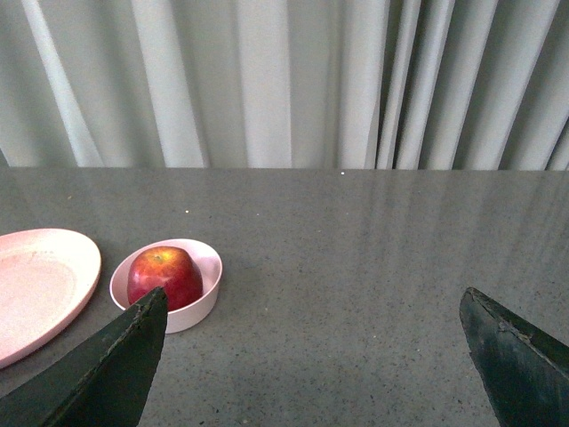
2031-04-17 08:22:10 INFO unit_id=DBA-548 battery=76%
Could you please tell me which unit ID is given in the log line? The unit ID is DBA-548.
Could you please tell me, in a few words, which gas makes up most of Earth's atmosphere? Nitrogen gas
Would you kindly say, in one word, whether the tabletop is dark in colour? Yes
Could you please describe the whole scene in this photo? A red apple sits in a small pink bowl on a dark grey surface, with part of a pink plate to the left. Pale curtains hang in the background. Two dark gripper fingers reach in from the lower edges of the view.
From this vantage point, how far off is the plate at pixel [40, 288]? 0.423 m.
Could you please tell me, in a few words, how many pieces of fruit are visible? One piece
